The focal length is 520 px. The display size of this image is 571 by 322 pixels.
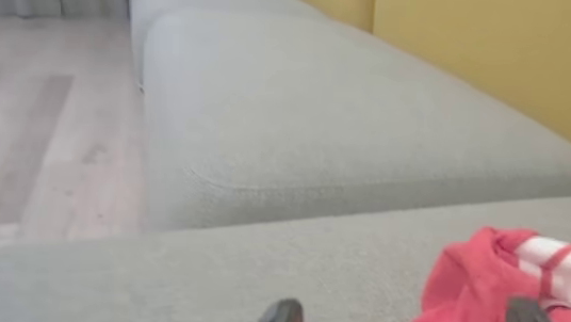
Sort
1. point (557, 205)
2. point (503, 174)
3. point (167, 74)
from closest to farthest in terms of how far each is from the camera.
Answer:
point (557, 205)
point (503, 174)
point (167, 74)

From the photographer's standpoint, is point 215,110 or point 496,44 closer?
point 215,110

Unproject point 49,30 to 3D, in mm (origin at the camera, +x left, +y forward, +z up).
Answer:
(1128, 3004, 610)

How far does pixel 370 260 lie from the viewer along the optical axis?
309 mm

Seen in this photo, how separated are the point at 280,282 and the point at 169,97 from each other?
0.56m

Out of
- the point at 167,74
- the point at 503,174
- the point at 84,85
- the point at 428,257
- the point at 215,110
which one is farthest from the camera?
the point at 84,85

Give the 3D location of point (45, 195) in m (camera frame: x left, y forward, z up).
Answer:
(0.511, 1.257, -0.084)

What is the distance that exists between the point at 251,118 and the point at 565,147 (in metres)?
0.41

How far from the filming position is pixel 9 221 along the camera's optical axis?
3.778 ft

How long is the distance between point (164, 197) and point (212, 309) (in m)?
0.35

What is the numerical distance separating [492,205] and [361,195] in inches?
6.31

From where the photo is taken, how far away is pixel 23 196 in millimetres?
1253

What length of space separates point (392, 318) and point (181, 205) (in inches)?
13.59

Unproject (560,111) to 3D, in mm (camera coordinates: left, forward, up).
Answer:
(-434, 795, 87)

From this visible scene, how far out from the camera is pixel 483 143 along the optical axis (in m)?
0.63

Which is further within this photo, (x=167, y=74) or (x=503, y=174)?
(x=167, y=74)

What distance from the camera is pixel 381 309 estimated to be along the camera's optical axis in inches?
10.11

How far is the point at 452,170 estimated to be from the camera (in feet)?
1.90

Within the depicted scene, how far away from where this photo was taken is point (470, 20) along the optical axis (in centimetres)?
107.7

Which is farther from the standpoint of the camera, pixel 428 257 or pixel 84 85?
pixel 84 85

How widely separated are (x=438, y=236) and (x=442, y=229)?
1.4 centimetres

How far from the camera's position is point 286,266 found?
0.30 meters

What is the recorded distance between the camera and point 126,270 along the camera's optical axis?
11.94 inches
